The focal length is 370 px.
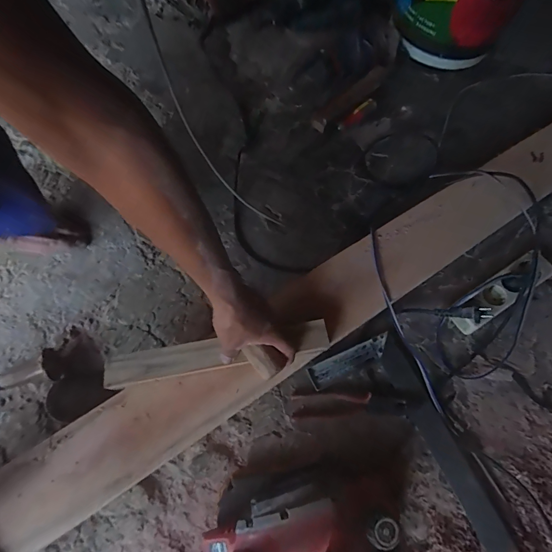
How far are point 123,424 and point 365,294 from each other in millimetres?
418

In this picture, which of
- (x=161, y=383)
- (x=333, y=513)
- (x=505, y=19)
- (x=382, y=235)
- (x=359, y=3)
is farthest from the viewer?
(x=359, y=3)

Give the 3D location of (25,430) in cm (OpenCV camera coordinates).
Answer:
(-41.2, 25.3, 60.4)

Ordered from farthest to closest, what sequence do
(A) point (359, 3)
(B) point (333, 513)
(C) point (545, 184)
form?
(A) point (359, 3), (C) point (545, 184), (B) point (333, 513)

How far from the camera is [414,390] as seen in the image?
0.586m

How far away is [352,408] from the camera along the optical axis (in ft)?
1.896

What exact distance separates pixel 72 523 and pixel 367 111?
93.3 centimetres

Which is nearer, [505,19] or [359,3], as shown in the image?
[505,19]

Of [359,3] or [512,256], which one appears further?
[359,3]

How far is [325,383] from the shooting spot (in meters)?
0.596

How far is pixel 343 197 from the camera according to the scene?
0.771 metres

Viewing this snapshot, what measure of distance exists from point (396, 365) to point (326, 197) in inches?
14.36

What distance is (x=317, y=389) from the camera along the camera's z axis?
0.591 metres

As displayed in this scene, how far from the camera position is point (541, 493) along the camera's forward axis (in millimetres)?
532

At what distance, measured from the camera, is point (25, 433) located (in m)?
0.602

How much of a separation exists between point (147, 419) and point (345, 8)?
1.048 metres

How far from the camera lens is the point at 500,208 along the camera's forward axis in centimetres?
64.5

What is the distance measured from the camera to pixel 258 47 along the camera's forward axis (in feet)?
3.155

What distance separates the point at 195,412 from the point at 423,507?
1.196 ft

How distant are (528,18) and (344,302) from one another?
0.774 m

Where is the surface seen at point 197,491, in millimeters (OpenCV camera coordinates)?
(-118, 324, 554)

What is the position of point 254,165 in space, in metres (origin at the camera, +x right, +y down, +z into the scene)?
(-0.046, -0.243, 0.807)

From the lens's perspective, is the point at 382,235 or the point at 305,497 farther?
the point at 382,235
